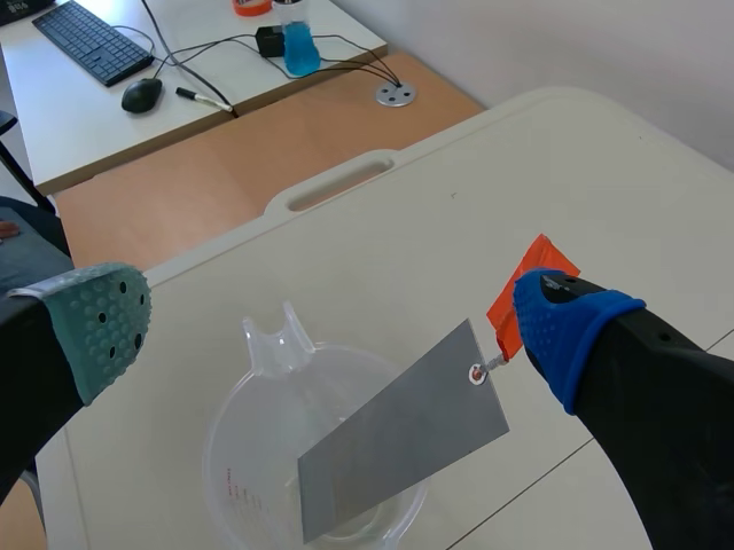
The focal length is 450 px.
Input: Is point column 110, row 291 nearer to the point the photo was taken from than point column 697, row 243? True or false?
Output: True
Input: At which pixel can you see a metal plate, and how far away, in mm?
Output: column 401, row 440, 181 mm
